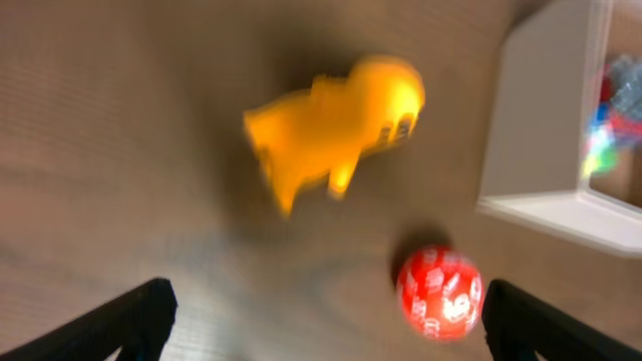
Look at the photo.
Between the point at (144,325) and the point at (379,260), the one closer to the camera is the point at (144,325).
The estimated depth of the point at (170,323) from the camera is ten centimetres.
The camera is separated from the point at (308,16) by twenty-nine centimetres.
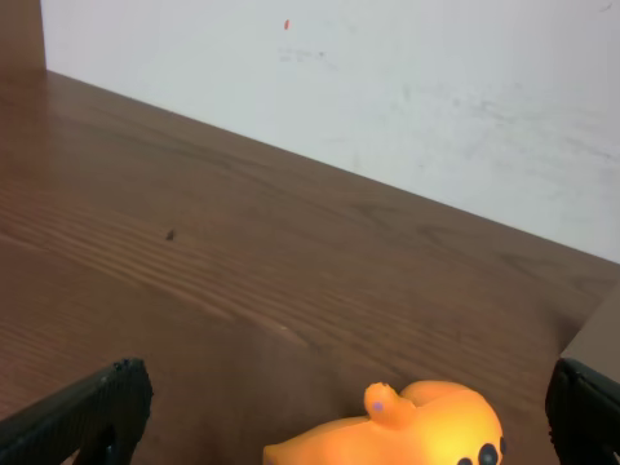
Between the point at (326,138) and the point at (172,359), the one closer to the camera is the point at (172,359).
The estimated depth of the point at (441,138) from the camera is fifty-six centimetres.
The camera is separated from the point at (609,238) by fifty-six centimetres.
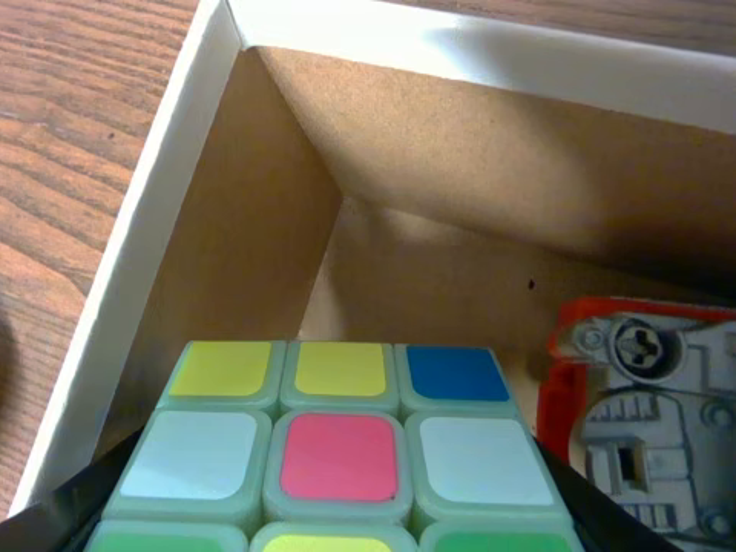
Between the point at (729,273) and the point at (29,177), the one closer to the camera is the point at (729,273).
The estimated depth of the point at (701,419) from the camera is nine centimetres.
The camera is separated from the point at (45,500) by six centimetres.
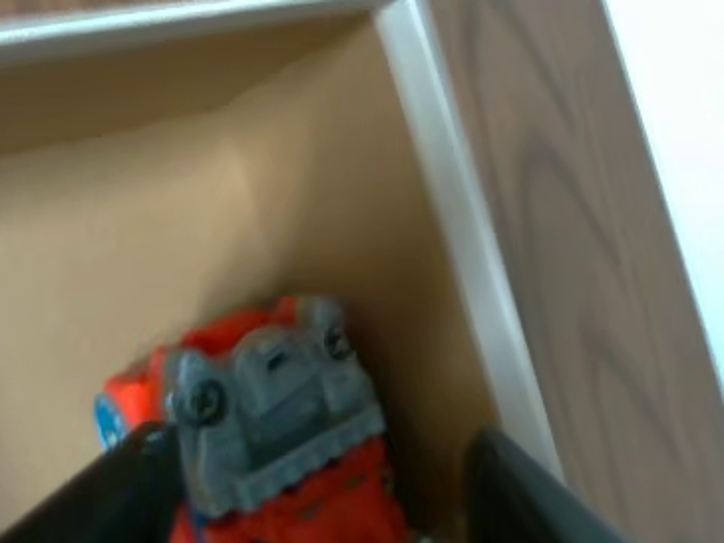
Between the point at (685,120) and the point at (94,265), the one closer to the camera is the point at (94,265).
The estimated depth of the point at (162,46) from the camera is twelve centimetres.
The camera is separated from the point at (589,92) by thirty-five centimetres.
